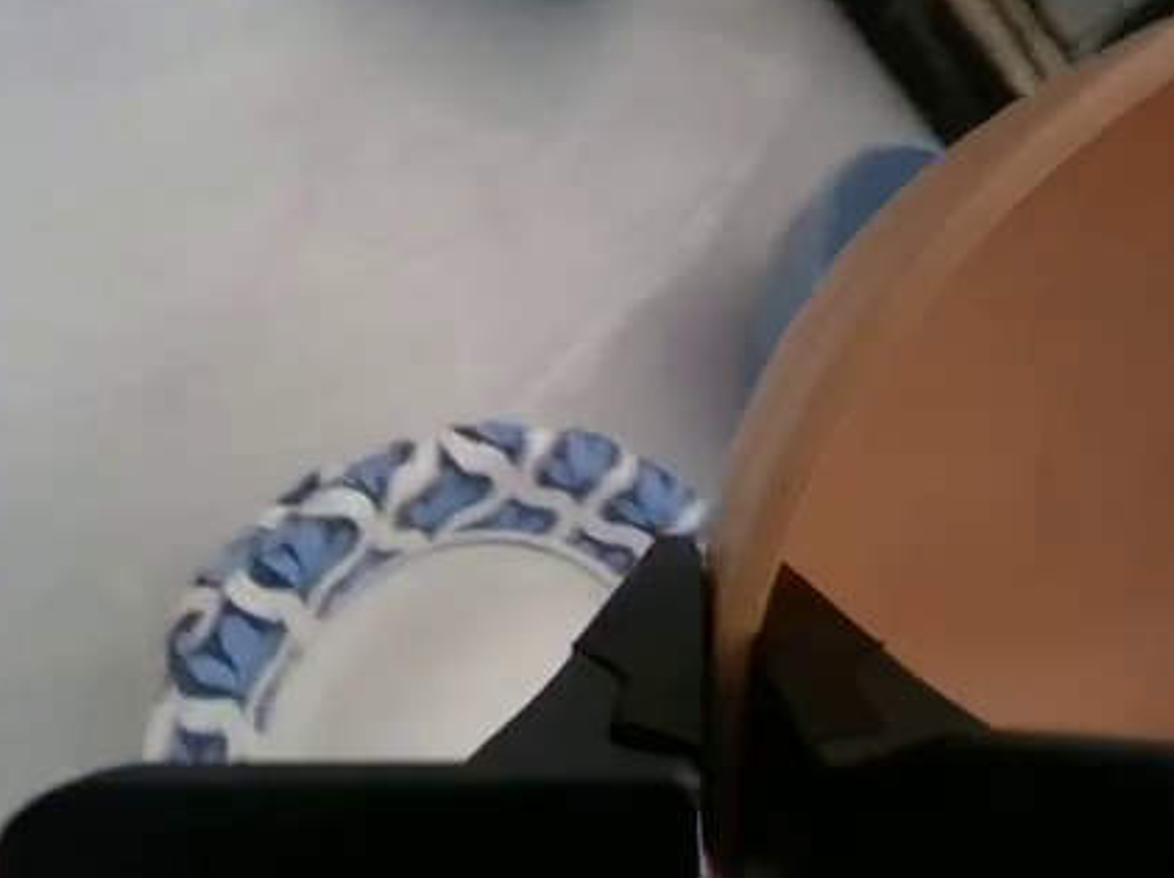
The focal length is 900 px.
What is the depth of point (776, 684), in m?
0.069
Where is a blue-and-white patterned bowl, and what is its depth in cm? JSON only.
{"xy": [573, 472], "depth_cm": 26.1}
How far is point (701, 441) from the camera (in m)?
0.383
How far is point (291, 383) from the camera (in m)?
0.301
